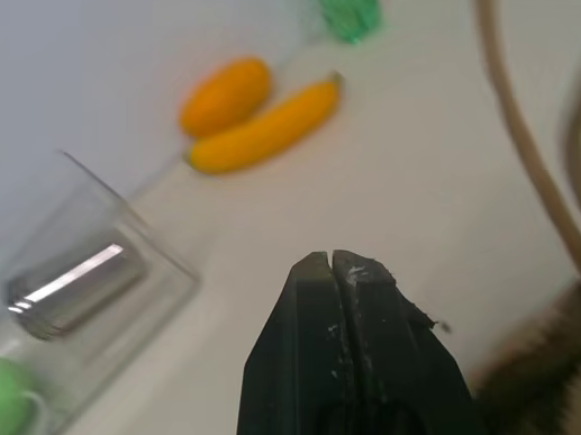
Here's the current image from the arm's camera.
Out of pixel (341,366) and pixel (310,110), which is closer in?
A) pixel (310,110)
B) pixel (341,366)
B
Check if pixel (53,356) is closer to camera than pixel (9,271).
A) No
B) Yes
B
Estimate, in the real 3D scene, the distance from pixel (17,358) to pixel (341,366).
A) 362mm
B) 649mm
A
For pixel (17,358) and pixel (312,32), which is farther from the camera?
A) pixel (17,358)
B) pixel (312,32)
B
How far away from the viewer does pixel (291,61) sit?
A) 1085mm
B) 2205mm
C) 4480mm
D) 534mm
D
How far are pixel (9,271) and pixel (310,110) from each other?
A) 330mm
B) 182mm
C) 55mm
D) 100mm
A
how far is pixel (53,356) from pixel (291,61) in real life
A) 201mm
B) 398mm
B
